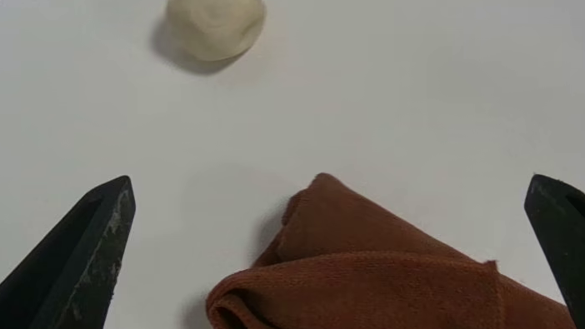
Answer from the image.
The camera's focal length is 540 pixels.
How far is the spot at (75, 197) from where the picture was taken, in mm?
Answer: About 332 millimetres.
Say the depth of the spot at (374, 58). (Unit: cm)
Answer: About 37.5 centimetres.
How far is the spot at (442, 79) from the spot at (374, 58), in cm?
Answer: About 4.8 centimetres.
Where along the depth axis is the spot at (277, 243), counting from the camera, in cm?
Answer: About 30.5 centimetres.
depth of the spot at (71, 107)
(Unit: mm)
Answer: About 361 millimetres.
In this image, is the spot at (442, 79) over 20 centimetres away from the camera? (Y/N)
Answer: Y.
